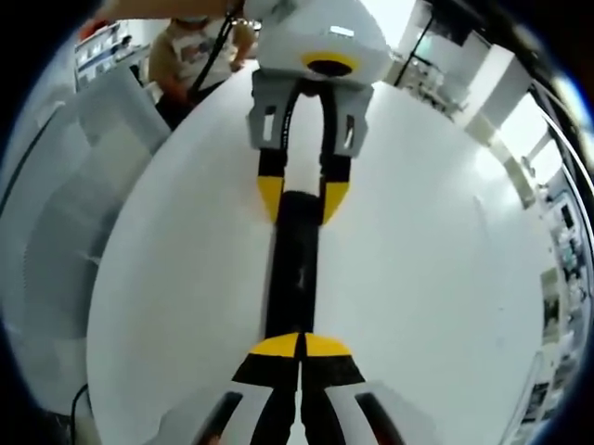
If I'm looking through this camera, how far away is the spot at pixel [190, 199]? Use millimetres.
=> The depth is 185 mm.
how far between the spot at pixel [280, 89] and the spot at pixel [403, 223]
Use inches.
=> Approximately 7.7 in.
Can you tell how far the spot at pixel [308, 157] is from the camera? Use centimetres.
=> The spot at pixel [308, 157] sits about 23.2 cm away.
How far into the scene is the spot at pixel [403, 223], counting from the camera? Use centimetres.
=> About 21.5 cm from the camera.
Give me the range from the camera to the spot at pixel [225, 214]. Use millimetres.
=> 184 mm from the camera.
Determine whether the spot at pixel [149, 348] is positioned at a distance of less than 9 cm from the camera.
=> No
